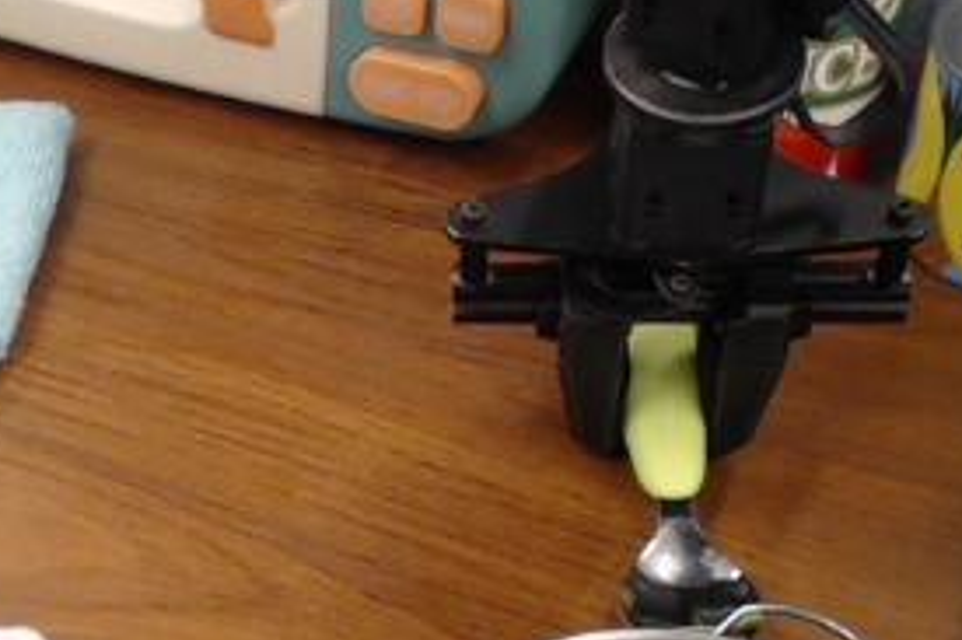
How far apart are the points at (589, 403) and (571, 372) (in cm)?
1.2
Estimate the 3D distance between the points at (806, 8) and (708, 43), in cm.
2.0
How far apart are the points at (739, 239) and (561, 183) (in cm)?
4.3
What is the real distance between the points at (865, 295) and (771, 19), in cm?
8.6
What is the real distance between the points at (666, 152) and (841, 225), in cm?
5.0
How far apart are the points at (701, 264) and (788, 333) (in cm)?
3.0
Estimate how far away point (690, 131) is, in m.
0.418
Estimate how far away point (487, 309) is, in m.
0.481
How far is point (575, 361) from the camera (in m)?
0.479
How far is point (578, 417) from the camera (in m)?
0.496
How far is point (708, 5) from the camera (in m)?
0.404
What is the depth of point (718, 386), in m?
0.503
